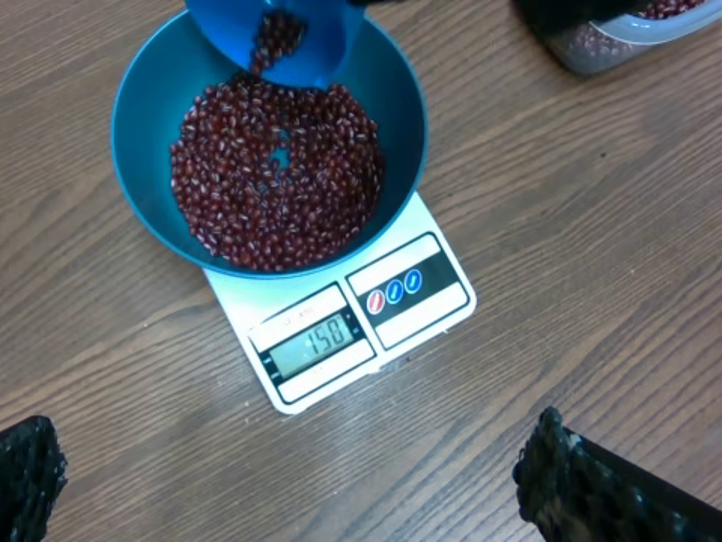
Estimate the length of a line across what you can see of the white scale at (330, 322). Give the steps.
True span ≈ 15.3 cm
Opposite edges: (242, 346), (446, 242)
Span in pixels = √((446 - 242)² + (346 - 242)²) = 229 px
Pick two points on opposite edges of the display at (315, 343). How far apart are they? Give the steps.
True span ≈ 5.2 cm
Opposite edges: (277, 364), (346, 326)
Span in pixels = √((346 - 277)² + (364 - 326)²) = 79 px
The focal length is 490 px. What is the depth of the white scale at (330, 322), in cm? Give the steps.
Depth = focal length × true span / span in pixels = 490 × 15.3 / 229 = 32.7 cm
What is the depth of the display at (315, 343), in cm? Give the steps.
Depth = focal length × true span / span in pixels = 490 × 5.2 / 79 = 32.3 cm
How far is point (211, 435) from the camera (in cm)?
32.2
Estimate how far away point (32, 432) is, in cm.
8.7
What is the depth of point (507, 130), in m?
0.37
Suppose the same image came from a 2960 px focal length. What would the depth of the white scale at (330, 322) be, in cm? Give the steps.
Depth = focal length × true span / span in pixels = 2960 × 15.3 / 229 = 197.8 cm
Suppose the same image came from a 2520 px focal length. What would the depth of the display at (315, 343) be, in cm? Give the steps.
Depth = focal length × true span / span in pixels = 2520 × 5.2 / 79 = 165.9 cm
